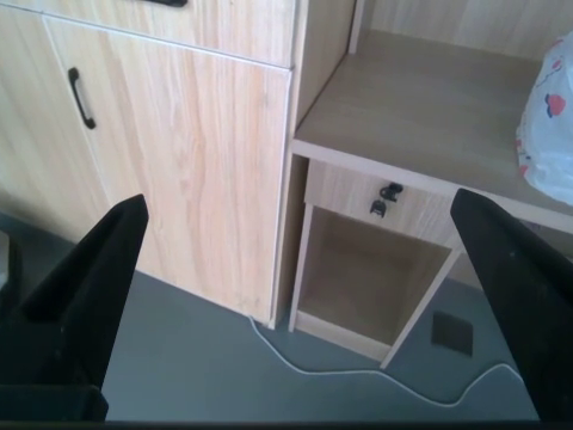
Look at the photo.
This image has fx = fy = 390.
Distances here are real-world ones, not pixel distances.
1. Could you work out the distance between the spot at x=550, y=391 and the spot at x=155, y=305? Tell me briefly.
About 1.143 m, straight-line.
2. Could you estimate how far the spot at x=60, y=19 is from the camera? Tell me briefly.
The depth is 0.613 m.
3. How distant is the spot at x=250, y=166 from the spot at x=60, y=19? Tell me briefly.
About 0.387 m, straight-line.
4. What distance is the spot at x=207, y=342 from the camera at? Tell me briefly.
Approximately 1.070 m.
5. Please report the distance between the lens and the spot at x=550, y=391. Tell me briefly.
Around 0.089 m.
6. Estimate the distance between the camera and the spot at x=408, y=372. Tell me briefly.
Around 1.072 m.
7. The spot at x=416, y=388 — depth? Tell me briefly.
Depth: 1.048 m.
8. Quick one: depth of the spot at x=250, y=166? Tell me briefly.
Looks like 0.688 m.
